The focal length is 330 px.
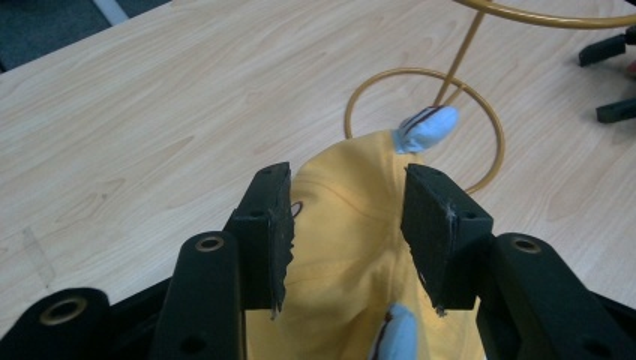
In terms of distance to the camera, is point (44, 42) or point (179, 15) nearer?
point (179, 15)

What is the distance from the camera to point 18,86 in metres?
0.339

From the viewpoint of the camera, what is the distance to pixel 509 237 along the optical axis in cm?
7.1

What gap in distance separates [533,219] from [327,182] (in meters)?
0.213

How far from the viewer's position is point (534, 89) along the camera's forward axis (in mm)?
363

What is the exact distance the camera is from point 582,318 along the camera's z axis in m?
0.051

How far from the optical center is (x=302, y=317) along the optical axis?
15.9cm

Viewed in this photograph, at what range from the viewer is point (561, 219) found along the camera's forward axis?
0.963 feet

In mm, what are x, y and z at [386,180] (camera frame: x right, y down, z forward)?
(36, 0, 171)

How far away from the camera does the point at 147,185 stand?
0.968ft

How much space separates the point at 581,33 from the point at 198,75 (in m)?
0.472

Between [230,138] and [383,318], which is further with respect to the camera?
[230,138]

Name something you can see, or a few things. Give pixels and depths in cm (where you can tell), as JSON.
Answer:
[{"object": "hat", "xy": [353, 240], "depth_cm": 17.1}, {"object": "gold base ring", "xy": [480, 113]}]

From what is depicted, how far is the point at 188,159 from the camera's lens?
30.9cm

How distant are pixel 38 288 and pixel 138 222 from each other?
85 millimetres

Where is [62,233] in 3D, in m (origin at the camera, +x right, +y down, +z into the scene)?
(-0.216, 0.045, 0.273)

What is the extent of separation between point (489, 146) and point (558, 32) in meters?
0.219
